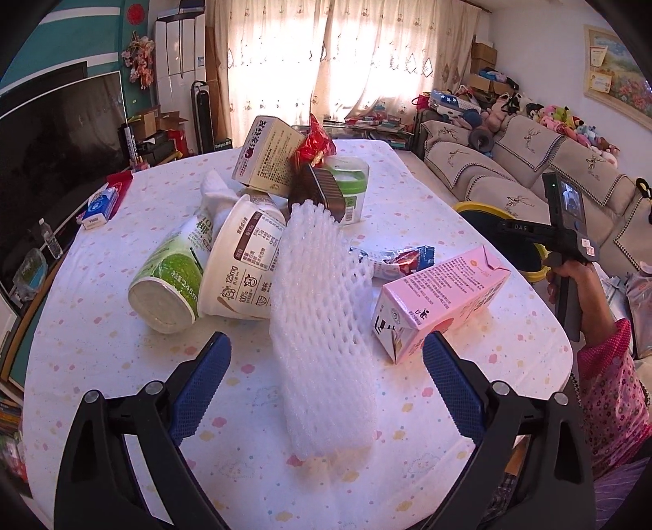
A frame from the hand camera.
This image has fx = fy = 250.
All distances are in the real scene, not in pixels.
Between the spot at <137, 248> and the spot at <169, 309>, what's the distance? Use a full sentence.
The Euclidean distance from the spot at <137, 248> to the spot at <169, 309> measures 18.4 centimeters.

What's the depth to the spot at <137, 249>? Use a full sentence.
The spot at <137, 249> is at a depth of 26.1 centimeters.

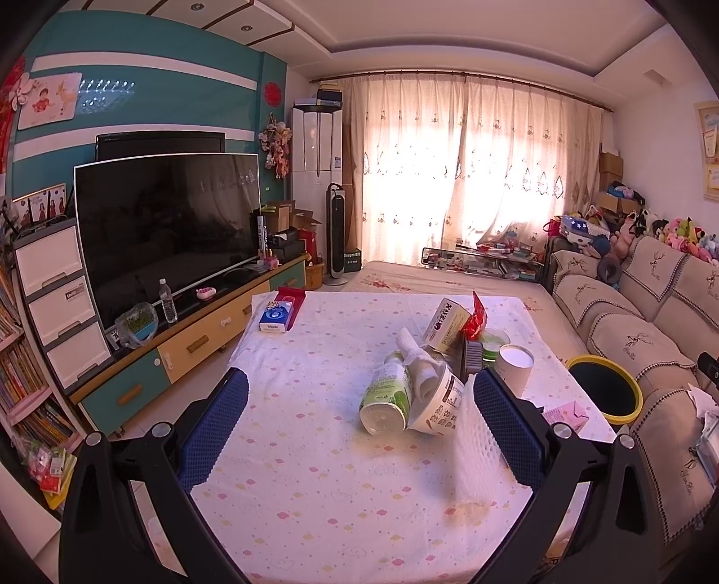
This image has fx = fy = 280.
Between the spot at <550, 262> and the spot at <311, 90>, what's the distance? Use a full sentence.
The Euclidean distance from the spot at <550, 262> to the spot at <311, 90> measures 336.0 centimeters.

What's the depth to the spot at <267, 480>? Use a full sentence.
The spot at <267, 480> is at a depth of 25.2 centimeters.

